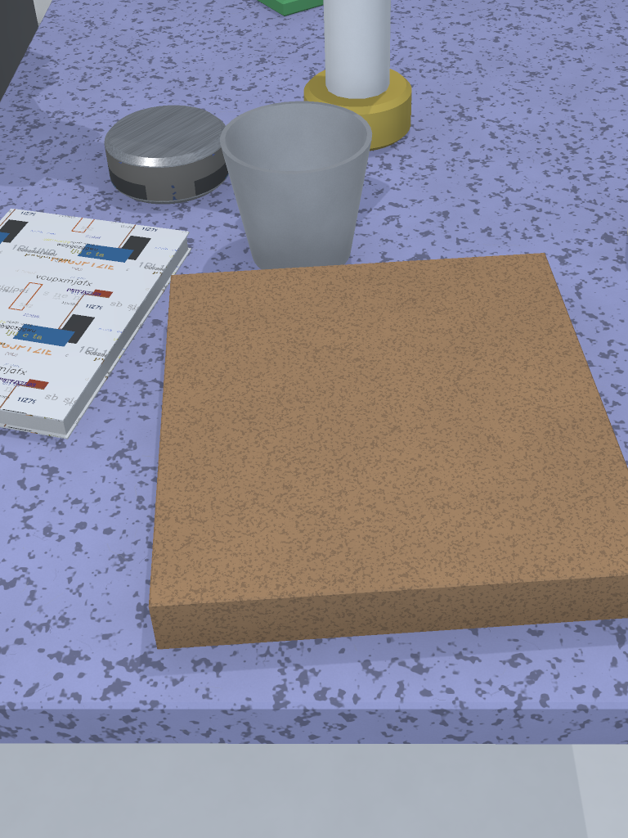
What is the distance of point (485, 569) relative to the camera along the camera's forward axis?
1.541 feet

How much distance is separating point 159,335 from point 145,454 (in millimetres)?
101

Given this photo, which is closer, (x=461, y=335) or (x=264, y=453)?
(x=264, y=453)

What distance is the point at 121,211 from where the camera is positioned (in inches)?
29.71

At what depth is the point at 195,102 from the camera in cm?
87.4

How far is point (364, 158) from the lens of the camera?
2.120 feet

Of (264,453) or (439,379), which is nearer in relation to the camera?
(264,453)

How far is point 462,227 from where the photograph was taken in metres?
0.726

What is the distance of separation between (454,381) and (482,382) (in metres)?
0.014

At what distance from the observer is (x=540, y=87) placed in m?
0.875

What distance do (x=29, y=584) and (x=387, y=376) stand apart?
20.2cm

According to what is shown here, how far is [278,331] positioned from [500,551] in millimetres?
188

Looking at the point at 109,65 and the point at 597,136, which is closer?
the point at 597,136

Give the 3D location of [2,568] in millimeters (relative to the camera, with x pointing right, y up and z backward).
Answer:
(-146, -70, -519)

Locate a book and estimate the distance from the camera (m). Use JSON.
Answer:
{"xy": [72, 309], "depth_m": 0.648}

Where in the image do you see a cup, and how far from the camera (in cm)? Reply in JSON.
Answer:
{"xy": [298, 200], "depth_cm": 63.8}

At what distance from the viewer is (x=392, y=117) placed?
2.600ft

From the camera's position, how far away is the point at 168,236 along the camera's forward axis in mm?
705

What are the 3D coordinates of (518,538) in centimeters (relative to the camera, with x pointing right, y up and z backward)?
(8.8, -5.2, -48.2)
